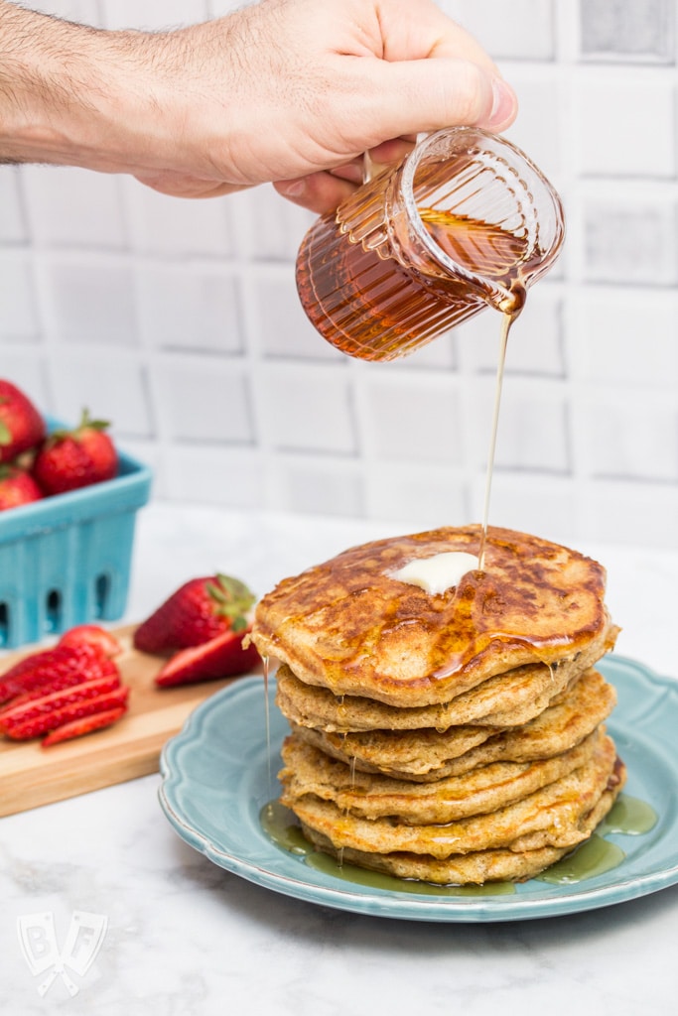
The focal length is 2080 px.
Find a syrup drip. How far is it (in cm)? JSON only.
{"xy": [494, 432], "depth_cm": 69.0}
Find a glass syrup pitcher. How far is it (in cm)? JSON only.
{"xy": [429, 245], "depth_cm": 65.6}
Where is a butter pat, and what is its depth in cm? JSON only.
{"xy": [437, 571], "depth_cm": 68.9}
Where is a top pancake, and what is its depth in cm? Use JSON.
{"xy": [432, 629], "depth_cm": 66.5}
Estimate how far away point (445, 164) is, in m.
0.707
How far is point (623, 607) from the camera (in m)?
0.899
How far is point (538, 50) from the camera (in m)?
0.882
